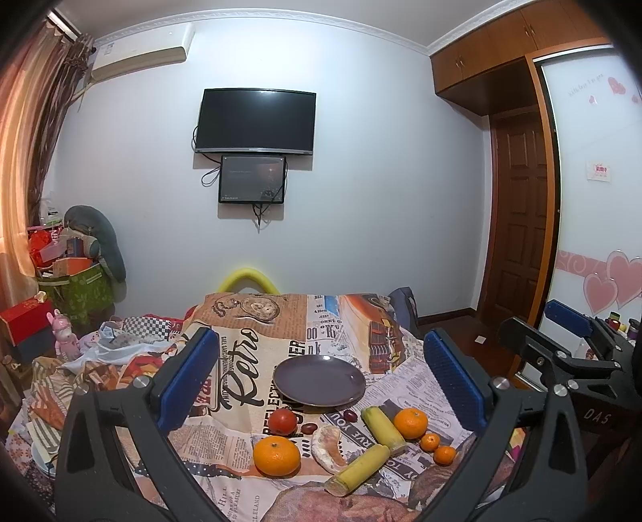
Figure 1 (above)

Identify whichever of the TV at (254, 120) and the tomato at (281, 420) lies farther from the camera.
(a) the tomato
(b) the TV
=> b
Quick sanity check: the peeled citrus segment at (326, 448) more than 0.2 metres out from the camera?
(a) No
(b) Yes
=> b
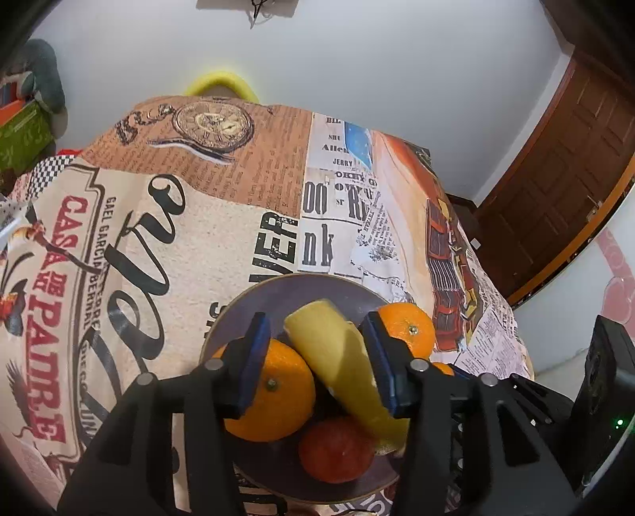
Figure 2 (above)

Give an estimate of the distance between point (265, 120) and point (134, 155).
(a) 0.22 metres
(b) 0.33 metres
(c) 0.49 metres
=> a
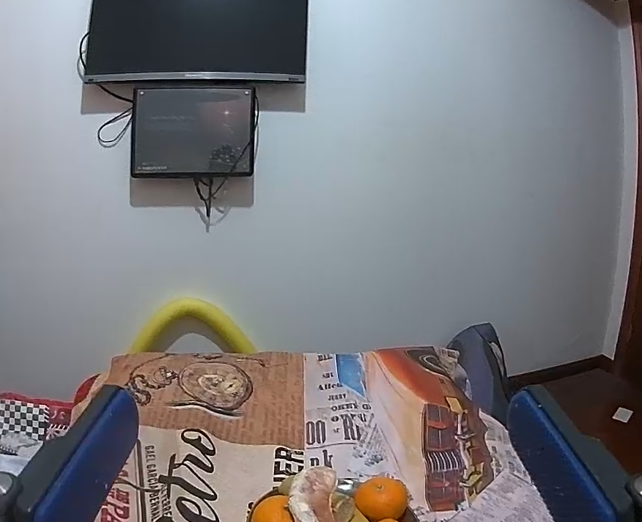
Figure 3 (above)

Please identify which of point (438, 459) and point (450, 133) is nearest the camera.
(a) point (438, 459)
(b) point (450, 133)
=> a
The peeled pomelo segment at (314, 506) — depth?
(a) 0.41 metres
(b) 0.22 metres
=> a
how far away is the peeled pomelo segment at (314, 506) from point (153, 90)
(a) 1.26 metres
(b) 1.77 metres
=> a
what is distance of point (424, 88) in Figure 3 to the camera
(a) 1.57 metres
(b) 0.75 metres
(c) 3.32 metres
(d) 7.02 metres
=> a
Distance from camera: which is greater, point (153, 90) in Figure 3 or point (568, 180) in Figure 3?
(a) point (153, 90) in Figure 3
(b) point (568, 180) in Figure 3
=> b
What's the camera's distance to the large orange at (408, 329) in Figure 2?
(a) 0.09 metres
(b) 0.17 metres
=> b
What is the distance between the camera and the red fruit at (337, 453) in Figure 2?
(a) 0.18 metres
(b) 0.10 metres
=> b
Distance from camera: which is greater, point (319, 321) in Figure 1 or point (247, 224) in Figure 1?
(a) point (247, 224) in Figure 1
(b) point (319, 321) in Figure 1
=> a
